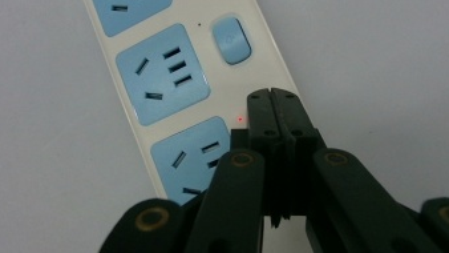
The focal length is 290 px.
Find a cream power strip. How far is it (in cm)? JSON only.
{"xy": [165, 33], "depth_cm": 12.1}
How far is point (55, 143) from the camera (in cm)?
16.2
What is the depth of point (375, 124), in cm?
13.2
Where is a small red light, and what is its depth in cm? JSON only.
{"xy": [241, 117], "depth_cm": 11.4}
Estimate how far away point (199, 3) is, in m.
0.119
